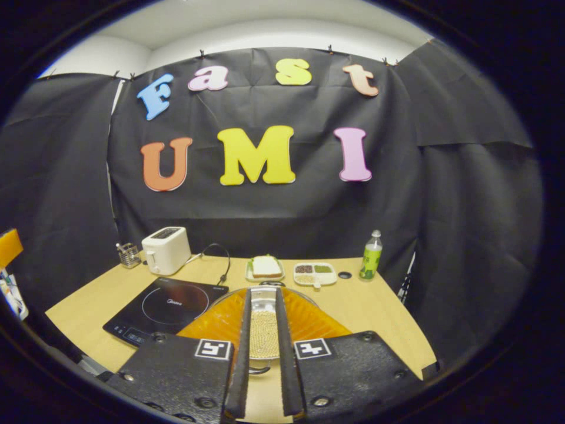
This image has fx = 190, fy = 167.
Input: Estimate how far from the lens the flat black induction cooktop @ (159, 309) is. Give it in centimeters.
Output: The depth is 37.5 cm.
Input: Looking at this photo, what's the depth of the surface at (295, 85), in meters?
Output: The camera is 0.792 m from the surface at (295, 85).
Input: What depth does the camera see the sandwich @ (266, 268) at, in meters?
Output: Roughly 0.705 m from the viewpoint.
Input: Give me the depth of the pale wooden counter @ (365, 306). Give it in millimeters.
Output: About 492 mm.
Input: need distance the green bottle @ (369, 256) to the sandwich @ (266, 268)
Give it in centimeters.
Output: Straight line: 39.3 cm.
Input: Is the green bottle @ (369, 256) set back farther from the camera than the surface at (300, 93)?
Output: No
